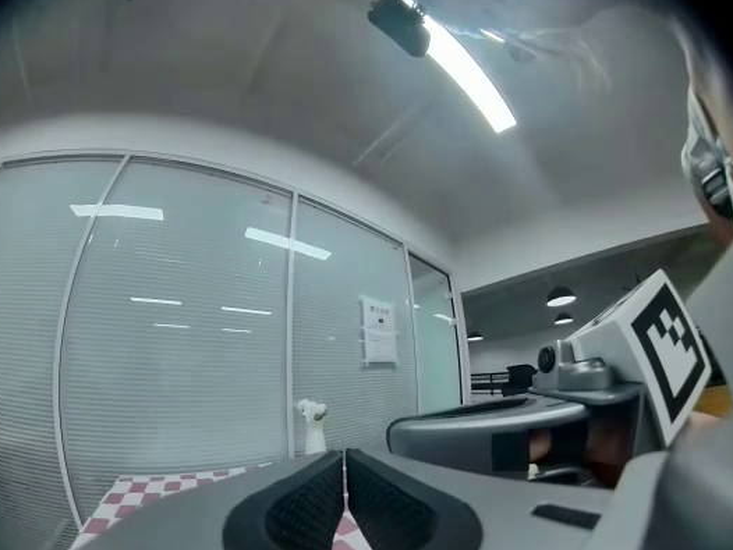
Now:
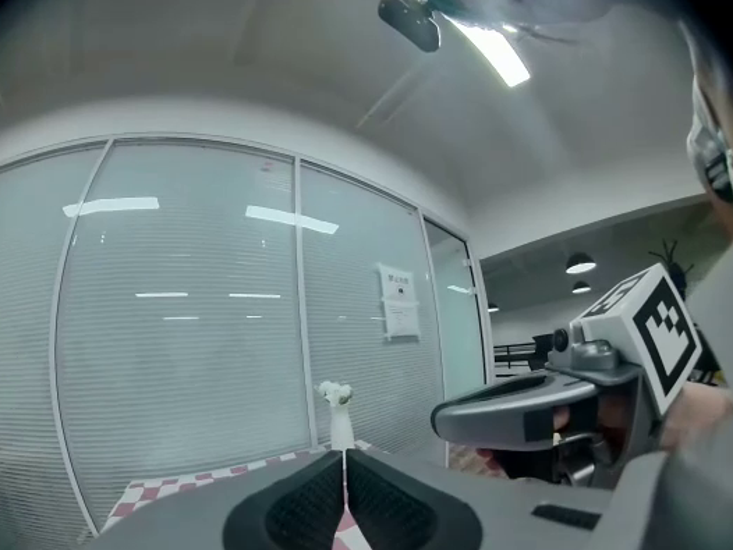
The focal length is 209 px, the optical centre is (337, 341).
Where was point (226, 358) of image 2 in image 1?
[217, 372]
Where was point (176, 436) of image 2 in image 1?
[165, 438]
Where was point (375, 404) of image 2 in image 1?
[350, 424]
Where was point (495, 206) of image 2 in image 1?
[479, 243]
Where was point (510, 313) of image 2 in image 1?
[492, 343]
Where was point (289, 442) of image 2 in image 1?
[268, 452]
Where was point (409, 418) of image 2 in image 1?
[382, 439]
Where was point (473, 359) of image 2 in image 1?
[449, 386]
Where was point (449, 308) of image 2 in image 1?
[428, 337]
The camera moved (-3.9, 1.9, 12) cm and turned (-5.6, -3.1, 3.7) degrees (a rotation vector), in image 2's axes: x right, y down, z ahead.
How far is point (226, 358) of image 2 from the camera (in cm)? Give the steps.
Same point in image 1: (217, 372)
Lens distortion: too large to triangulate
Depth by eye ≈ 80.3 cm
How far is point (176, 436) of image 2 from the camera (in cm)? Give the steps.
Same point in image 1: (165, 438)
Lens distortion: too large to triangulate
Depth by eye ≈ 66.3 cm
